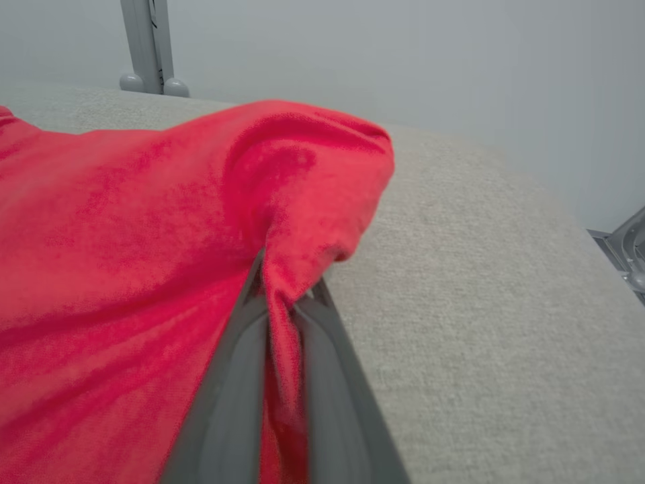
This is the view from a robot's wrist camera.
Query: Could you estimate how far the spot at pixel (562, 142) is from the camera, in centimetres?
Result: 62.3
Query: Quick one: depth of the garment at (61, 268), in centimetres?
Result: 11.1
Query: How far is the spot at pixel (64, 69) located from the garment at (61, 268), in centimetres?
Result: 54.9
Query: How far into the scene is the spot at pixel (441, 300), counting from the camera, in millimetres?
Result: 171
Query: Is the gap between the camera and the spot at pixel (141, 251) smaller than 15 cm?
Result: yes
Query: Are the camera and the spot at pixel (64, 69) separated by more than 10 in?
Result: yes
